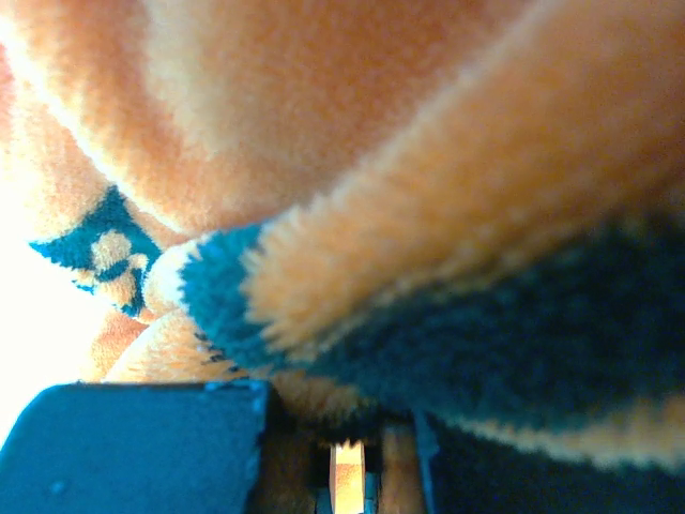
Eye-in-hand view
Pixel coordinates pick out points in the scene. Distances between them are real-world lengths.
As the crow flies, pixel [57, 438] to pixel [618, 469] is 0.04 m.
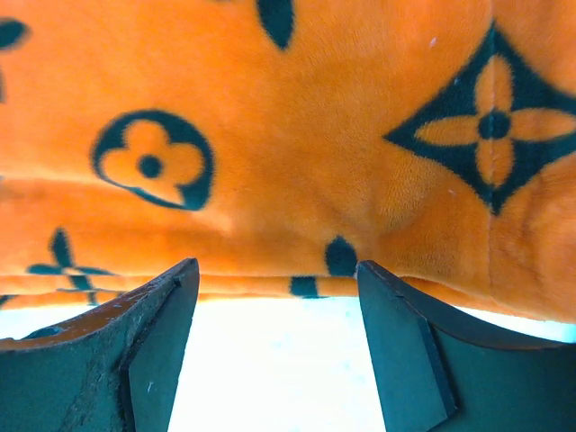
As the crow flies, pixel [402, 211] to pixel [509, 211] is 0.05 m.
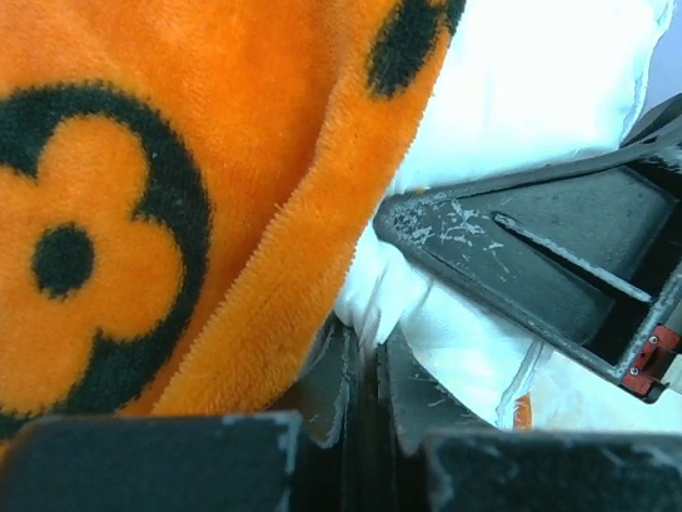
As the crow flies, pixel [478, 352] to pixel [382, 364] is 0.04 m.
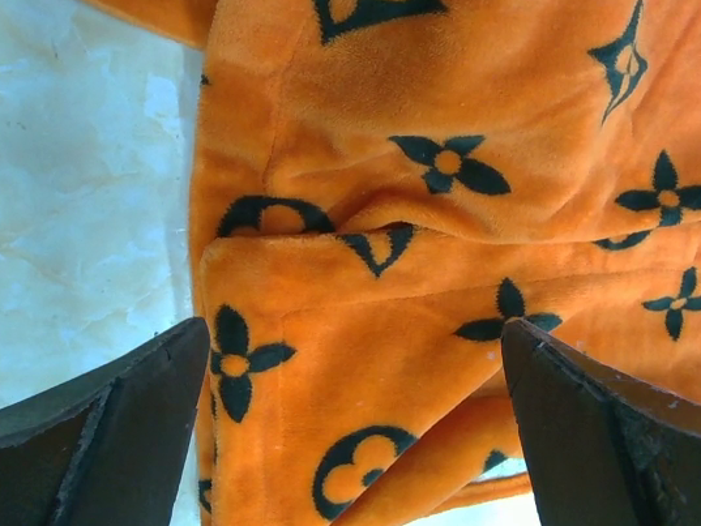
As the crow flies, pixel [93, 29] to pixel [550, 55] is 0.17 m.
